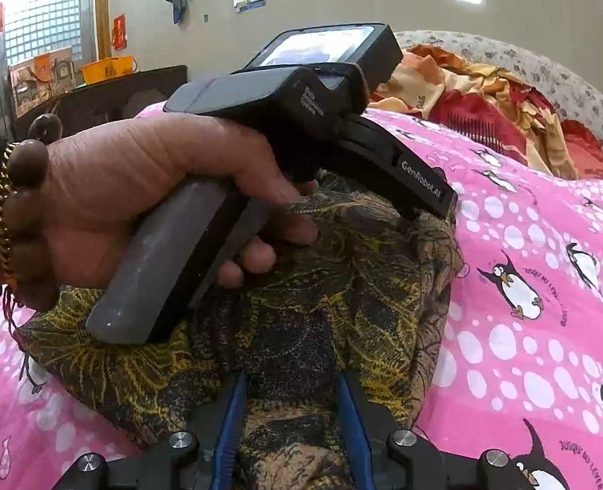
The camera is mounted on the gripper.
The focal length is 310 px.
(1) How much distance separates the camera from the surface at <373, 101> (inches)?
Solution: about 22.0 inches
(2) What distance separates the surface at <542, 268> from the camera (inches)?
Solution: about 7.9 inches
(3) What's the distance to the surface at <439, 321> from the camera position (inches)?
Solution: about 5.8 inches
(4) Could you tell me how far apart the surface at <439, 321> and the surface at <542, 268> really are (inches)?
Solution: about 5.6 inches
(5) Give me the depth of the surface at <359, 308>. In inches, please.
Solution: about 5.2 inches
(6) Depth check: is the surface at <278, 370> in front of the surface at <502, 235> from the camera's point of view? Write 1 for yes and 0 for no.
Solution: 1
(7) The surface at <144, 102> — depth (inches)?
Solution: about 57.9 inches
